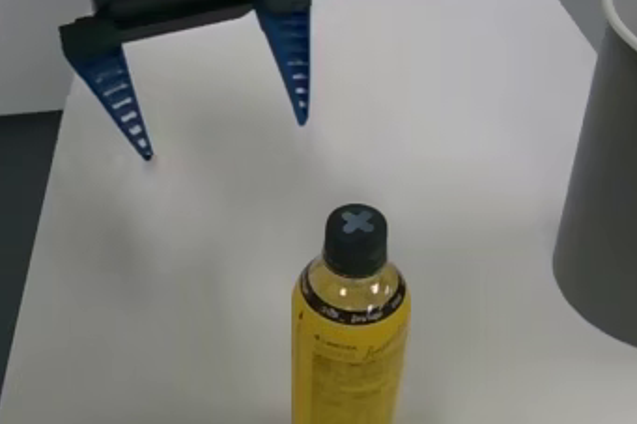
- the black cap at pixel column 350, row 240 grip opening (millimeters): 27
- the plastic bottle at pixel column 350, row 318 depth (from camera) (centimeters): 34.2
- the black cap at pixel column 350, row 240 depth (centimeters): 31.9
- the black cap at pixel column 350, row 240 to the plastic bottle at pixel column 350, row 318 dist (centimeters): 4.2
